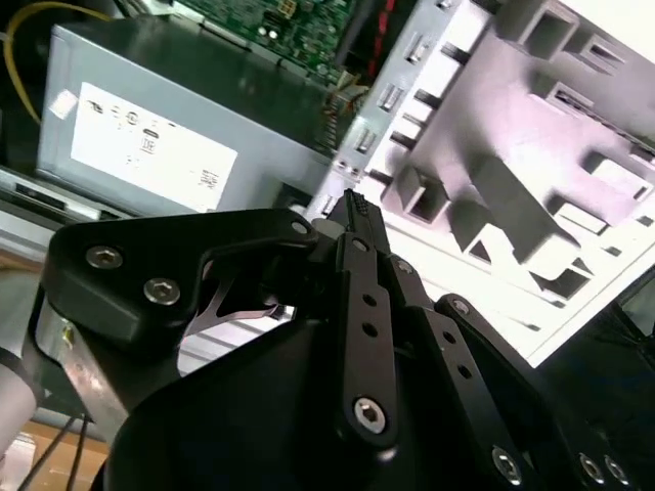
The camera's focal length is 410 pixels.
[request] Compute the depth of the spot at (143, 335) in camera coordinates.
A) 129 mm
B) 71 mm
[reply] B) 71 mm
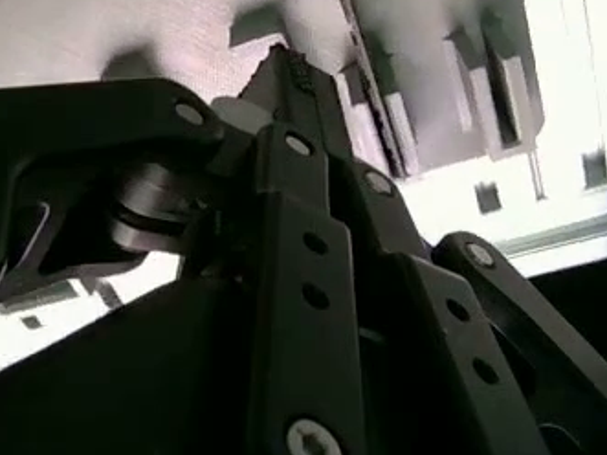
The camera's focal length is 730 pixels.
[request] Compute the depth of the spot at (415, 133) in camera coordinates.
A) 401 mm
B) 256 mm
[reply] B) 256 mm
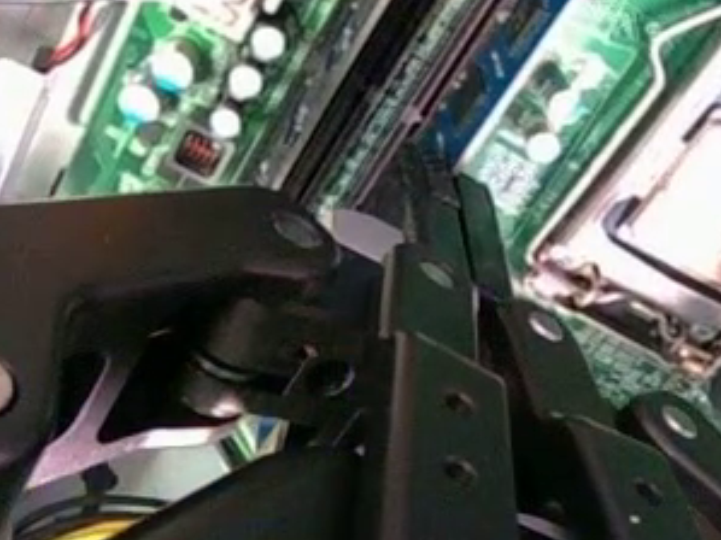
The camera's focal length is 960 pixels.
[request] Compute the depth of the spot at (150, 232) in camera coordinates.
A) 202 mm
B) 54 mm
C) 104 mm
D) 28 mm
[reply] C) 104 mm
